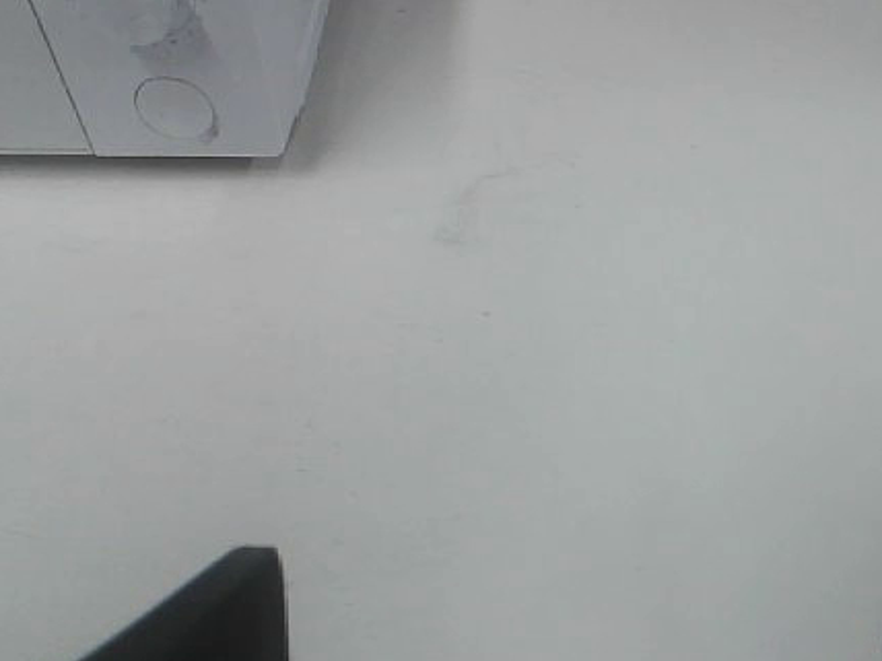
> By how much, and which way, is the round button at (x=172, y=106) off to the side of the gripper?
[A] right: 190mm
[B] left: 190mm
[B] left: 190mm
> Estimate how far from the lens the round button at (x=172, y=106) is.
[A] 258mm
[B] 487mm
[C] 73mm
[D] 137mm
[B] 487mm
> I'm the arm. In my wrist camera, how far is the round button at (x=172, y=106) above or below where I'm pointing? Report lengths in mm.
up: 6mm
